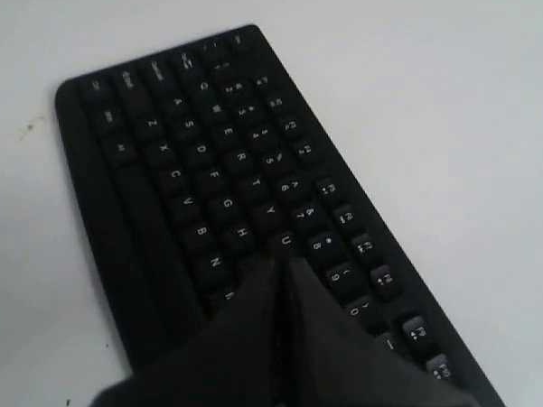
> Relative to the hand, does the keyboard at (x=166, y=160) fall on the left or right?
Left
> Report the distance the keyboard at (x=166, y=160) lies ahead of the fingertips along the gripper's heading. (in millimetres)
141 mm
